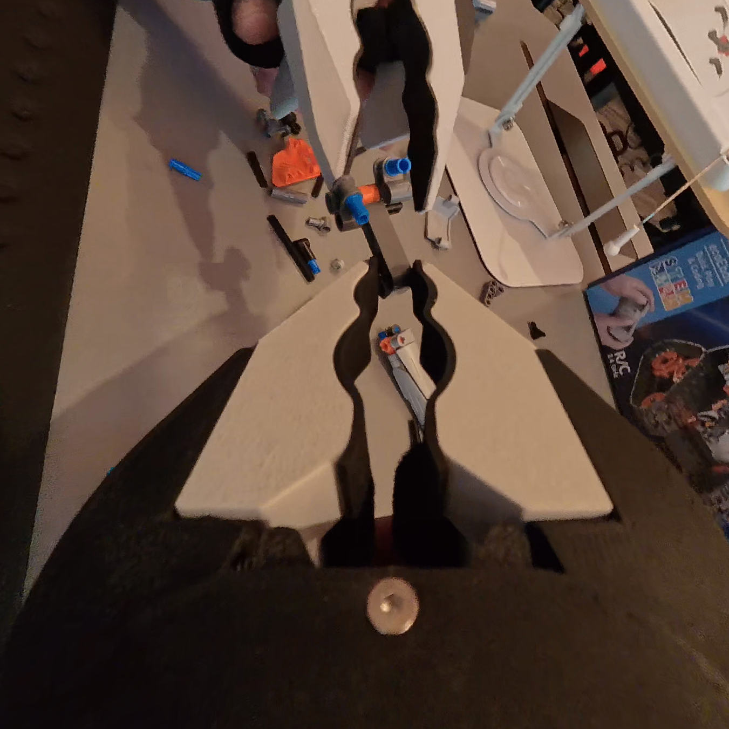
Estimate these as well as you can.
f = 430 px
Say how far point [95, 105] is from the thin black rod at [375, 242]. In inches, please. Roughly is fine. 7
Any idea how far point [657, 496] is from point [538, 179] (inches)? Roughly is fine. 19
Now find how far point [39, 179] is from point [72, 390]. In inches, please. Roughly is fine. 4
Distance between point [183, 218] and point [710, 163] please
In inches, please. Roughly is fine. 13
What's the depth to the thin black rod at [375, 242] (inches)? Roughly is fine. 6
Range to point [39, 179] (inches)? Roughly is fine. 7
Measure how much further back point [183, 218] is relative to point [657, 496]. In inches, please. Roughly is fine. 7
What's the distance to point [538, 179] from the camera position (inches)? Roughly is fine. 18
